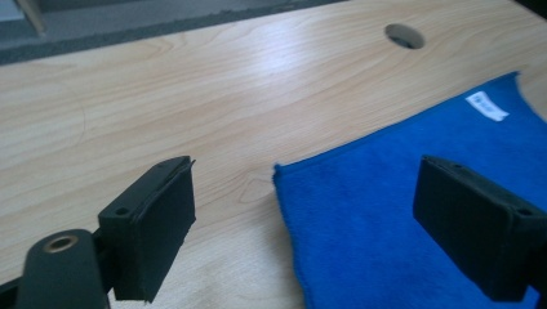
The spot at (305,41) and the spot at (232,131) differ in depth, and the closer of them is the spot at (232,131).
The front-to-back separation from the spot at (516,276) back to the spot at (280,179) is 12.8 centimetres.
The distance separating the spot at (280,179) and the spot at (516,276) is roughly 13.9 centimetres.
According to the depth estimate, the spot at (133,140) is 19.9 centimetres from the camera.
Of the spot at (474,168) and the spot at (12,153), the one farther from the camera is the spot at (474,168).
